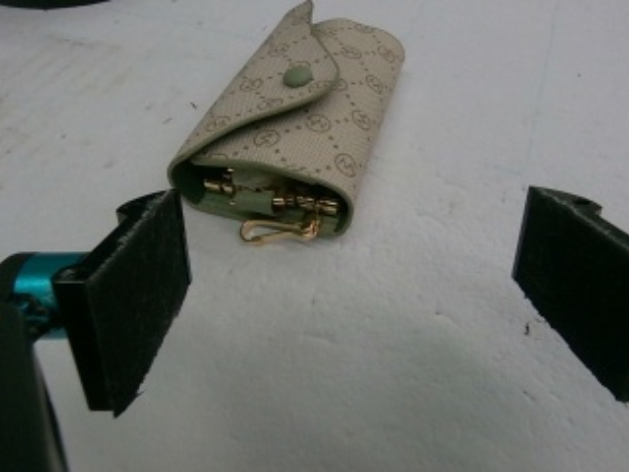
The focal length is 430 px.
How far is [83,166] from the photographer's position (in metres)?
0.170

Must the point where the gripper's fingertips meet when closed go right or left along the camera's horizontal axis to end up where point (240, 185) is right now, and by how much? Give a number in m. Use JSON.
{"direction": "left", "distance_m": 0.034}

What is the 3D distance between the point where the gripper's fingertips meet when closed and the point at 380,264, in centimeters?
2.8

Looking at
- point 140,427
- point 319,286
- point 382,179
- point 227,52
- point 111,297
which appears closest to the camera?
point 111,297

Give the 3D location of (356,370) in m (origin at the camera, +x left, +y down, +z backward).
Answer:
(-0.012, 0.037, -0.116)

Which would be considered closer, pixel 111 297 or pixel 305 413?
pixel 111 297

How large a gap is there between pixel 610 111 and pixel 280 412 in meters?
0.185

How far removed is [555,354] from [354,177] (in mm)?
77

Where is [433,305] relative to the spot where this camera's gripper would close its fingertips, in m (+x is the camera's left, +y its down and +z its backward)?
(-0.026, 0.014, -0.015)

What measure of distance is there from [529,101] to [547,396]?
13.4cm

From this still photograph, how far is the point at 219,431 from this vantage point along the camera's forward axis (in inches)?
4.23

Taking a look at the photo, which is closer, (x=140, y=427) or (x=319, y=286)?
(x=140, y=427)

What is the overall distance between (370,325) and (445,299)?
0.081 feet

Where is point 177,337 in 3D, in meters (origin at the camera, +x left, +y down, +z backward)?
(0.039, 0.029, -0.124)

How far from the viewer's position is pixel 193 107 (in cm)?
19.2

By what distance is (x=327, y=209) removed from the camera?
0.141 meters

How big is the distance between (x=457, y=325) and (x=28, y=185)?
16.4cm

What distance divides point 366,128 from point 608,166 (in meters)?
0.096

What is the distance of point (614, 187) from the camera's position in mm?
156

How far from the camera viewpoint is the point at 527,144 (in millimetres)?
172

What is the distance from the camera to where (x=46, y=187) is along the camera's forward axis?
0.537ft

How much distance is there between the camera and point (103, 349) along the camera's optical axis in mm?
69

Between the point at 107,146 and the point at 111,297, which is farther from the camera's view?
the point at 107,146

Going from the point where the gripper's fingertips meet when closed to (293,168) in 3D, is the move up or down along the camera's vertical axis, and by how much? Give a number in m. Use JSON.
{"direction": "up", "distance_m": 0.027}

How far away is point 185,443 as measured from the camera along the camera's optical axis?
0.106 m

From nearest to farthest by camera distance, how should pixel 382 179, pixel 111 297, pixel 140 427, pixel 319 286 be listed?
1. pixel 111 297
2. pixel 140 427
3. pixel 319 286
4. pixel 382 179

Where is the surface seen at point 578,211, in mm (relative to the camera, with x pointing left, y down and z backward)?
(-53, -5, -85)
